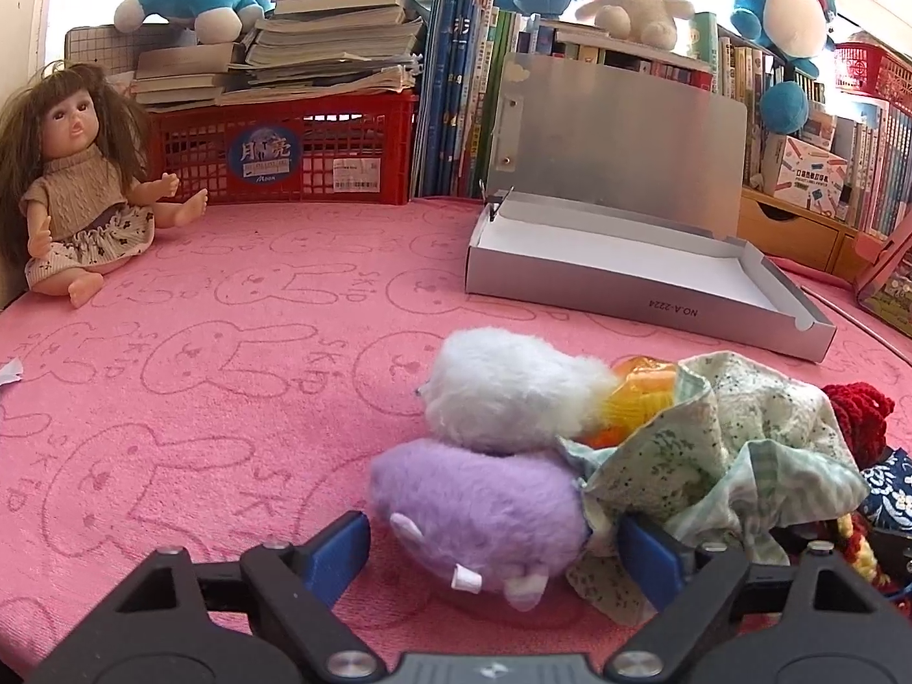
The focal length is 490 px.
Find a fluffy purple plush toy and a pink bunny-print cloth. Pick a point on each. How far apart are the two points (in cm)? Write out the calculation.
Fluffy purple plush toy: pixel (502, 525), depth ≈ 13.2 cm
Pink bunny-print cloth: pixel (217, 405), depth ≈ 21.2 cm
Offset in the image plane ≈ 14.3 cm
Depth offset = 21.2 - 13.2 = 8.0 cm
Distance = √(offset in the image plane² + depth offset²) = √(14.3² + 8.0²) = 16.4 cm
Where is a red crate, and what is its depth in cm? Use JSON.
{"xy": [343, 147], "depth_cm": 50.0}
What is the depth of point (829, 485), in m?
0.132
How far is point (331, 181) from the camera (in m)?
0.522
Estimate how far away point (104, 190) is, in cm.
31.3
